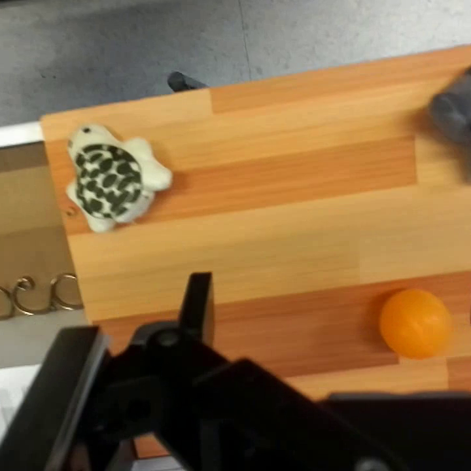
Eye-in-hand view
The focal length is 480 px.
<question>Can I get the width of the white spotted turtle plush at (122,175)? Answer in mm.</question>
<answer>Approx. 57 mm</answer>
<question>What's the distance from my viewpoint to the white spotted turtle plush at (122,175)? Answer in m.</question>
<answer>Approx. 0.271 m</answer>
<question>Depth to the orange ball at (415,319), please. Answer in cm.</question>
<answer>Approx. 28.8 cm</answer>
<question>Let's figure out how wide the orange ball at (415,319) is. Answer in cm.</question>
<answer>Approx. 4.2 cm</answer>
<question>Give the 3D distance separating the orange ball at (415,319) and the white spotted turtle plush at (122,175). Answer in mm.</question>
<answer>Approx. 191 mm</answer>
